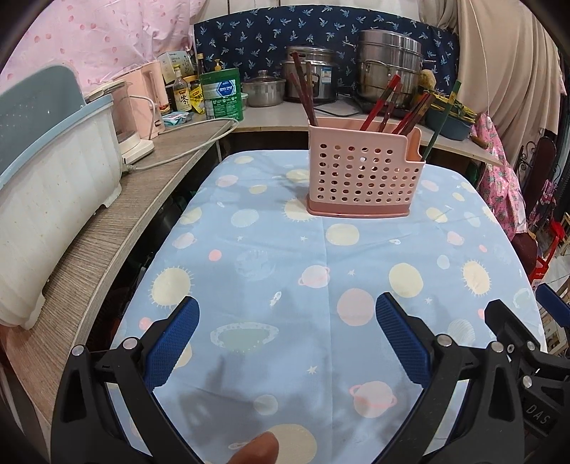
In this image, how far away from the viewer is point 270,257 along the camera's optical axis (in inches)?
11.76

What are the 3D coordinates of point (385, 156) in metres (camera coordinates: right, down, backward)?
(0.142, -0.105, -0.274)

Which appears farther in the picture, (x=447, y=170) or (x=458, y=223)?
(x=447, y=170)

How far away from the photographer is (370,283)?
261mm

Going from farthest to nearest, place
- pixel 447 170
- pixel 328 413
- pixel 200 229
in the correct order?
pixel 447 170
pixel 200 229
pixel 328 413

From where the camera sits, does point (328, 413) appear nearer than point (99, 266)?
Yes

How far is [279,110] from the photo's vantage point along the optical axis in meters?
0.736

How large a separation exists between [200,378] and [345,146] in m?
0.332

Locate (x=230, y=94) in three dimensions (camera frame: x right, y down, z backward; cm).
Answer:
(-17.0, -42.0, -56.3)

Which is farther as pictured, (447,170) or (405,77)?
(405,77)

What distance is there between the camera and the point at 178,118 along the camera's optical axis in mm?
690

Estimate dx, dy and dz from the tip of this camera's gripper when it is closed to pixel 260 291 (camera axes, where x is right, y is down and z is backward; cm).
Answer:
(-3.1, 3.8, -13.2)

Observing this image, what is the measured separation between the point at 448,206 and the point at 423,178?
0.108 meters

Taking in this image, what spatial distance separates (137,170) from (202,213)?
0.683 ft

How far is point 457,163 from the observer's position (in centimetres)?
67.9

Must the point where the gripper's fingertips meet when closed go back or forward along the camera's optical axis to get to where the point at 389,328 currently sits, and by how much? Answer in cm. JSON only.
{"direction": "back", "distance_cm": 3.9}

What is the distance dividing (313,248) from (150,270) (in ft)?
0.823

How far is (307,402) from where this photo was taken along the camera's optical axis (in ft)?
0.546

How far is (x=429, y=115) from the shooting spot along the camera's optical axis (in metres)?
0.652

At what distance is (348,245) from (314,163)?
128 mm

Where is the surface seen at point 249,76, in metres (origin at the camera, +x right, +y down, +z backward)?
(-0.204, -0.868, -1.000)

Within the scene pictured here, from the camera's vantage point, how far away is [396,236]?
12.27 inches

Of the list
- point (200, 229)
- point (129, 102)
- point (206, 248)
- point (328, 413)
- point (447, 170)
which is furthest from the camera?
point (447, 170)

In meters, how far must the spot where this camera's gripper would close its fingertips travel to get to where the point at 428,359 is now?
0.091

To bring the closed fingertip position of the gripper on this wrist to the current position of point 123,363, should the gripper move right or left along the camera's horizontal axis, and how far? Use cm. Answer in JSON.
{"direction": "left", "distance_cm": 5.6}

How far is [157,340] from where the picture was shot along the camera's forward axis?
6.8cm

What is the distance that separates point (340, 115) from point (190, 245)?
653mm
